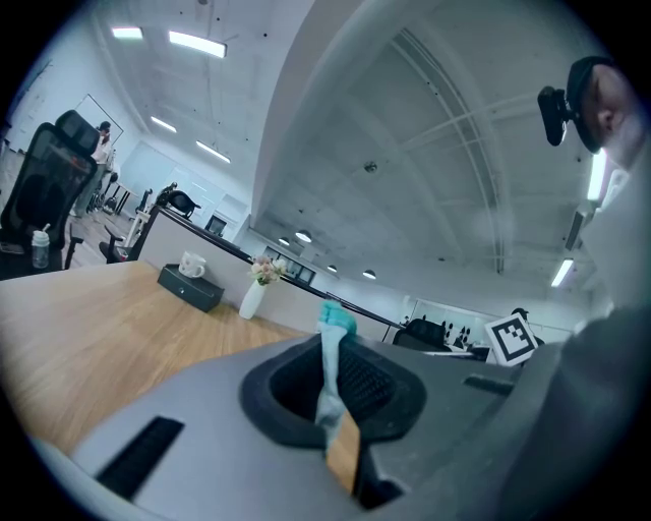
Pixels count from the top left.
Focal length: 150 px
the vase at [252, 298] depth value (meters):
0.64
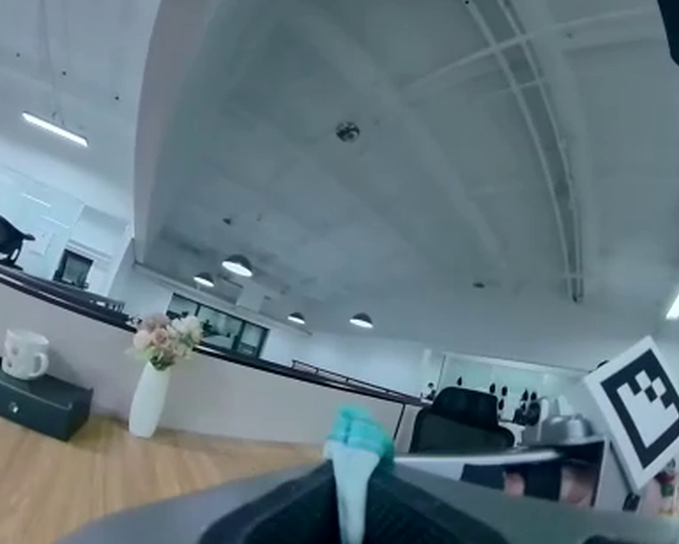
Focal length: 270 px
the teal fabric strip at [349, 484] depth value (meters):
0.08
